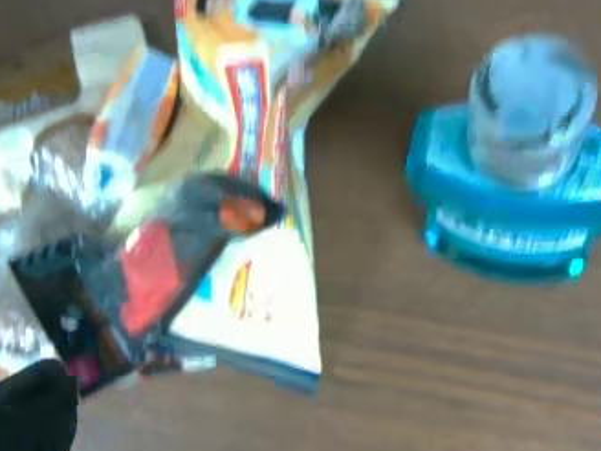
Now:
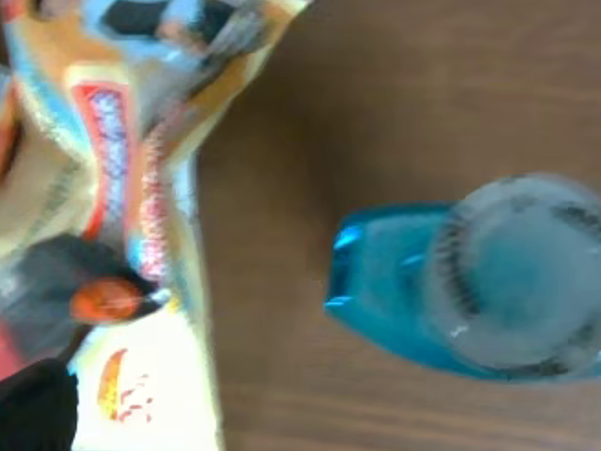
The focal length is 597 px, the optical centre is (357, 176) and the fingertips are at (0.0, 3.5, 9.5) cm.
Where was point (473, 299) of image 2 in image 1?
[495, 104]
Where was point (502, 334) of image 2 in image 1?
[513, 121]
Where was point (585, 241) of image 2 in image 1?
[568, 72]
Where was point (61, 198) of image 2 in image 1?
[208, 151]
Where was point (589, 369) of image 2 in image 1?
[569, 143]
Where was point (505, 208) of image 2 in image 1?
[517, 55]
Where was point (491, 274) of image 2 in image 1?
[506, 90]
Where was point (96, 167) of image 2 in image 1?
[236, 125]
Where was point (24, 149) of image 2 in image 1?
[181, 118]
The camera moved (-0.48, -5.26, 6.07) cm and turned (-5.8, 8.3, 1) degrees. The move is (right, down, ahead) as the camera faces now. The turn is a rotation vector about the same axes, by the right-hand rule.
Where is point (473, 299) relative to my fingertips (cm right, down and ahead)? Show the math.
In image 1: (495, 104)
Lens distortion: small
Without the rotation = (495, 104) rotated by (5.8, -8.3, -1) degrees = (406, 42)
Parallax in y = 42 - 299 = -257 px
Pixels from centre = 42 - 176 = -134 px
Depth = (focal length * move down - pixels from centre * move ahead) / parallax = (597 * (-5.26) - (-134) * 6.07) / (-257) = (-3140.22 - (-813.38)) / (-257) = -2326.84 / (-257) = 9.1 cm
Right of the camera = (x - centre x) * depth / focal length = (473 - 357) * 9.1 / 597 = 1.8 cm
Down from the camera = (y - centre y) * depth / focal length = (299 - 176) * 9.1 / 597 = 1.9 cm
From the fingertips = (right, down, depth) - fingertips = (1.8, 1.9, 9.1) - (0.0, 3.5, 9.5) = (1.8, -1.6, -0.4) cm
Between the fingers? maybe
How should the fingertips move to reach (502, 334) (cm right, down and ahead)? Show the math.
In image 1: (513, 121)
Lens distortion: small
Without the rotation = (513, 121) rotated by (5.8, -8.3, -1) degrees = (423, 60)
Parallax in y = 60 - 334 = -274 px
Pixels from centre = 60 - 176 = -116 px
Depth = (focal length * move down - pixels from centre * move ahead) / parallax = (597 * (-5.26) - (-116) * 6.07) / (-274) = (-3140.22 - (-704.12)) / (-274) = -2436.1 / (-274) = 8.9 cm
Right of the camera = (x - centre x) * depth / focal length = (502 - 357) * 8.9 / 597 = 2.2 cm
Down from the camera = (y - centre y) * depth / focal length = (334 - 176) * 8.9 / 597 = 2.4 cm
From the fingertips = (right, down, depth) - fingertips = (2.2, 2.4, 8.9) - (0.0, 3.5, 9.5) = (2.2, -1.1, -0.6) cm
Between the fingers? maybe
